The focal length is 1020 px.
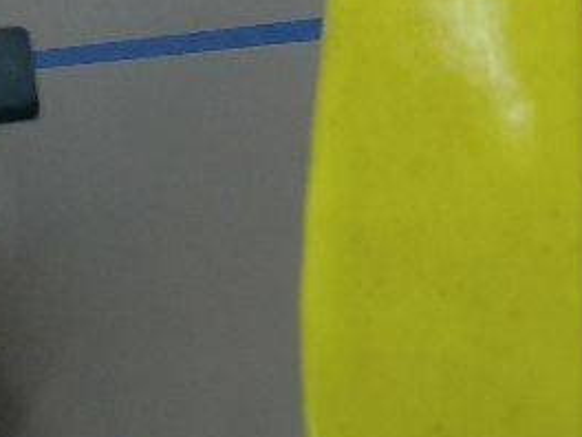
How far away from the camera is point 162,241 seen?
51.7cm

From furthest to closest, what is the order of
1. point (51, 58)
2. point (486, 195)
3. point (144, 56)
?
point (51, 58), point (144, 56), point (486, 195)

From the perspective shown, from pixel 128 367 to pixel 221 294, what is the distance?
0.237 feet

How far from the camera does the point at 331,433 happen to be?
117mm

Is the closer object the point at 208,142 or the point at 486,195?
the point at 486,195

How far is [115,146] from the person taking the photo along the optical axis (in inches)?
21.03

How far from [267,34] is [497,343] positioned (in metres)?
0.388

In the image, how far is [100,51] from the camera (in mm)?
540

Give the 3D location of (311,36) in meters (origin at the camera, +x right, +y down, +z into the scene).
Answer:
(0.010, -0.083, 0.466)

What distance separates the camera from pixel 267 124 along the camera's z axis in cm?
48.0

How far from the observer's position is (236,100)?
19.28 inches

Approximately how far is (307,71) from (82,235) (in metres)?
0.162

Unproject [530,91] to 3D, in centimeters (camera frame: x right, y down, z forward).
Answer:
(2.5, -1.3, 10.6)

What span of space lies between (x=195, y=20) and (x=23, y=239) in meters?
0.163

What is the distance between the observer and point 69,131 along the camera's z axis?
0.553 m

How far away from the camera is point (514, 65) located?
0.106 meters

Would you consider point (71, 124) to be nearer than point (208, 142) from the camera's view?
No

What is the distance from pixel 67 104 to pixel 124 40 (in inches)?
2.00

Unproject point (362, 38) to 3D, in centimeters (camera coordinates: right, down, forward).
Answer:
(0.8, -2.0, 11.4)

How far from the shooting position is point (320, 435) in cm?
11.8

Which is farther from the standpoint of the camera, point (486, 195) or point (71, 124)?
point (71, 124)

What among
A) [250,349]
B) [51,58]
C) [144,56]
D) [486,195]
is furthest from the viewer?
[51,58]

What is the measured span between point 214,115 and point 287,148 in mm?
46
